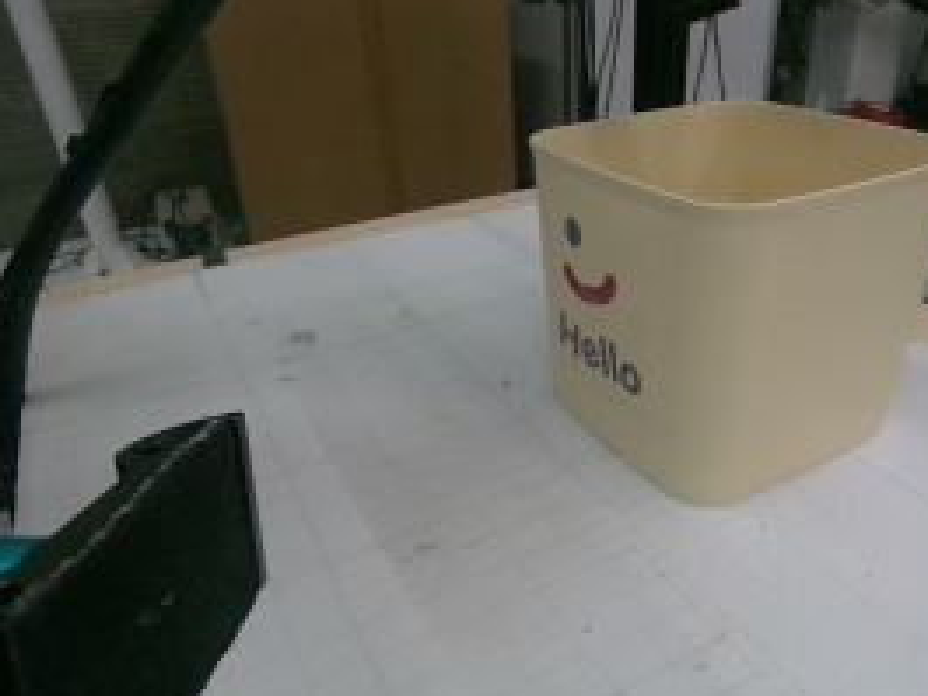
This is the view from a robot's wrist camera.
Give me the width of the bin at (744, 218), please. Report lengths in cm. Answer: ~17 centimetres
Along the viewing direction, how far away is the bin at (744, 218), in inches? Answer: ~11 inches
